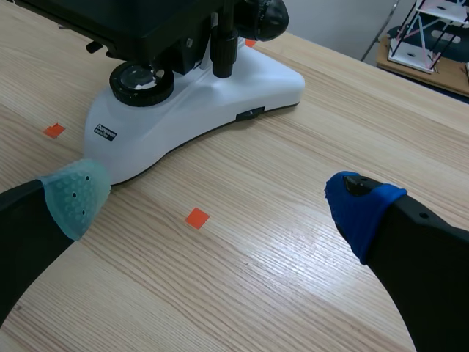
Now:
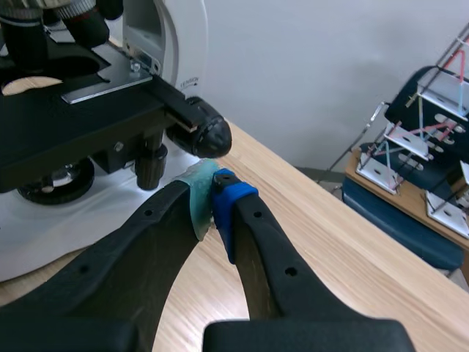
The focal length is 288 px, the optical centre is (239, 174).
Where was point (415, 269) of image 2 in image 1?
out of view
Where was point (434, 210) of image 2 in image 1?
out of view
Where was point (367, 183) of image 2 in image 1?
[401, 68]
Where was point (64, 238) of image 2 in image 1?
[166, 135]
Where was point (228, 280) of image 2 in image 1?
[304, 152]
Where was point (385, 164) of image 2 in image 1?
[419, 44]
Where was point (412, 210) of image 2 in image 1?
[454, 85]
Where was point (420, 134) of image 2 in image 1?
[456, 0]
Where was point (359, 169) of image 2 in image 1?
[391, 56]
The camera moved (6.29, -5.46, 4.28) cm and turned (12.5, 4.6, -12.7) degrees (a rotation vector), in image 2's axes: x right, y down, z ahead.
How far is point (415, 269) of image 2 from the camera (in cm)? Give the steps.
In image 1: out of view, so can't triangulate
Depth by eye ~ 43.2 cm
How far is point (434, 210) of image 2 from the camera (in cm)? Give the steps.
In image 1: out of view, so can't triangulate
Depth by eye ~ 102.5 cm
